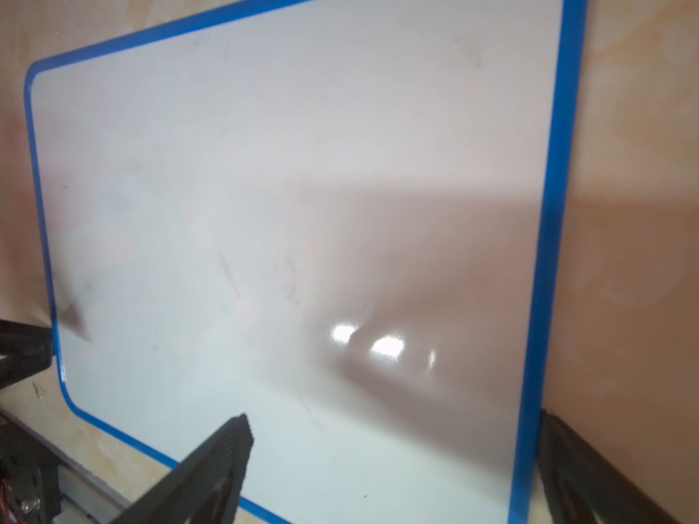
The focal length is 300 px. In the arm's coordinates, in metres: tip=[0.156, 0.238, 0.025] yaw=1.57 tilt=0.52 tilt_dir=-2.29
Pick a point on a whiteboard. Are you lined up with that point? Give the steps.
Whiteboard: at (301, 168)
Spot straight below the gripper: (408, 406)
Offset right in the picture: about -0.044 m
Offset up in the picture: about 0.082 m
Picture right, in the arm's axes = (cos(yaw), sin(yaw)) = (cos(1.57), sin(1.57)) = (0.001, 1.000)
Picture up, in the arm's axes = (-sin(yaw), cos(yaw)) = (-1.000, 0.001)
Move = offset right * picture right + offset up * picture up = -0.044 * (0.001, 1.000) + 0.082 * (-1.000, 0.001) = (-0.082, -0.044) m
Target = tip + move = (0.156, 0.238) + (-0.082, -0.044) = (0.074, 0.194) m
Distance to move = sqrt((-0.082)^2 + (-0.044)^2) = 0.093 m
Lined up (within 0.02 m)? 0.093 >= 0.02, so no
